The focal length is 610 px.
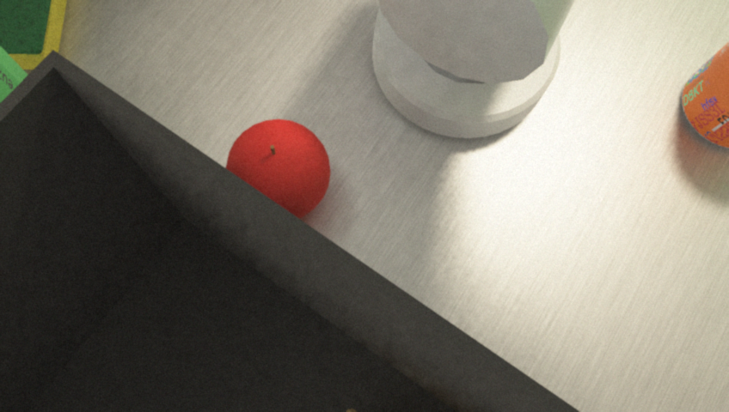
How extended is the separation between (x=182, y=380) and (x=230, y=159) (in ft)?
0.502

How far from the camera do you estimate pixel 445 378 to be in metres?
0.307

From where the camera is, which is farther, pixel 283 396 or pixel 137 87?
pixel 137 87

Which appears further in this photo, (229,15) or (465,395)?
(229,15)

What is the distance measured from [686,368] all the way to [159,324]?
370 mm

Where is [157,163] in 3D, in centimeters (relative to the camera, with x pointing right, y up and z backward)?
(-9.8, 2.0, -29.0)

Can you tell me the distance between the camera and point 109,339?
0.420 m

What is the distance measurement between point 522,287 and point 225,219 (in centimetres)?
23.5

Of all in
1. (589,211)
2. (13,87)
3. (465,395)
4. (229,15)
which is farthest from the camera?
(229,15)

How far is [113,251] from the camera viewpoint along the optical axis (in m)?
0.377

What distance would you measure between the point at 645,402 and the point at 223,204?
328 mm

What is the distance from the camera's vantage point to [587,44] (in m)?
0.508

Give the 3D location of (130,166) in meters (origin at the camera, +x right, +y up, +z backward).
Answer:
(-0.128, 0.021, -0.335)

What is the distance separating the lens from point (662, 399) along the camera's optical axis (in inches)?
16.74

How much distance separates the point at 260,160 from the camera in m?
0.396

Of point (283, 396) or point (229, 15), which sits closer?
point (283, 396)

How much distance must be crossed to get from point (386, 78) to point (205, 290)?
0.667 ft

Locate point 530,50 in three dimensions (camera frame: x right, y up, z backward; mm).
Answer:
(95, 89, -351)

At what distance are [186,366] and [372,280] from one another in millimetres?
247

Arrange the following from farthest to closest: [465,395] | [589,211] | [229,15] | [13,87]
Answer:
[229,15] > [589,211] > [13,87] > [465,395]

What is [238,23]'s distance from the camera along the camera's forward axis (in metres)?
0.501

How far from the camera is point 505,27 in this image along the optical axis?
34.5 cm

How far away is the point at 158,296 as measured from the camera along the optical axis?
0.430 m
